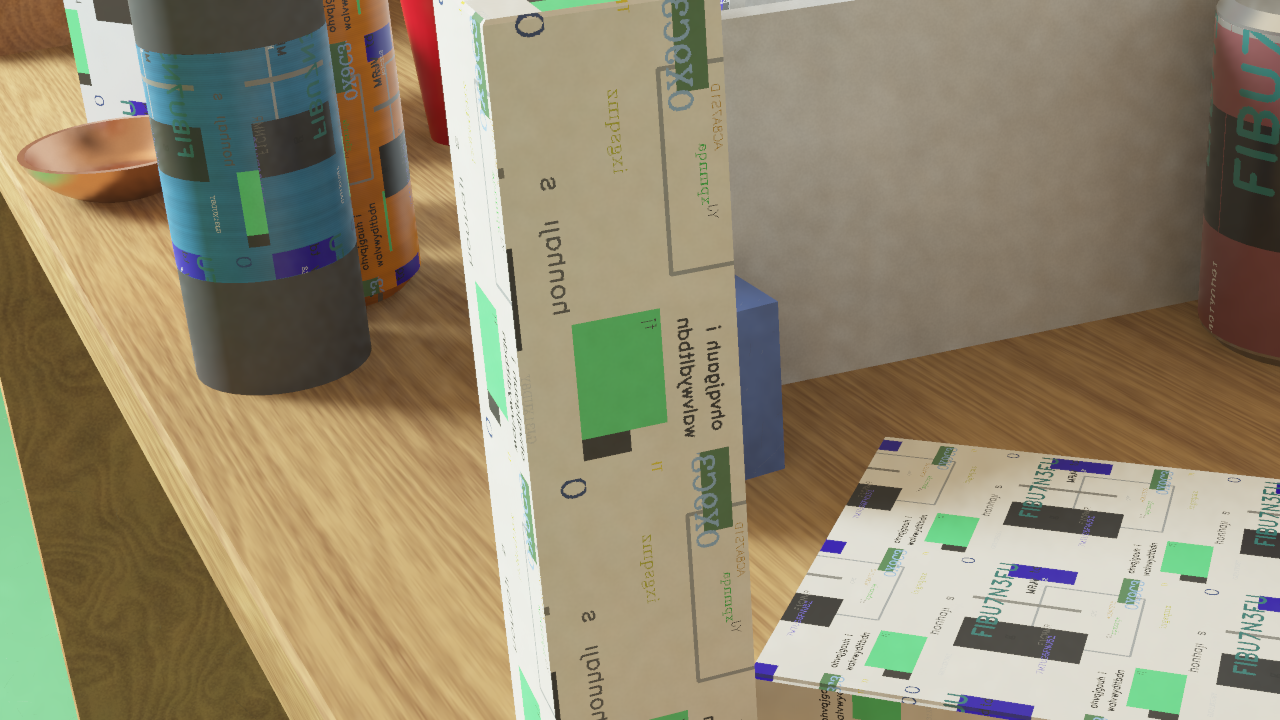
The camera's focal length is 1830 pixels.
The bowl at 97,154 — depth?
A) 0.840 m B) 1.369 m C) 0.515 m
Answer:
A) 0.840 m
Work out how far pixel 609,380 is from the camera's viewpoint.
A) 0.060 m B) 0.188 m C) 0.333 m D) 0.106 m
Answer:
C) 0.333 m
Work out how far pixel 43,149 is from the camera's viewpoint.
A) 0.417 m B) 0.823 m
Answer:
B) 0.823 m
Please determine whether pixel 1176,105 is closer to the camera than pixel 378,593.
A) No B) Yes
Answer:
A) No
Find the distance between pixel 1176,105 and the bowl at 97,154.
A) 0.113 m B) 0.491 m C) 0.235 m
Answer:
B) 0.491 m
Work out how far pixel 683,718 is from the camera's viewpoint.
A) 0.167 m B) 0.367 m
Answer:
B) 0.367 m
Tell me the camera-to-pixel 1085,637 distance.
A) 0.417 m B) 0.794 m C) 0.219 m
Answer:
A) 0.417 m
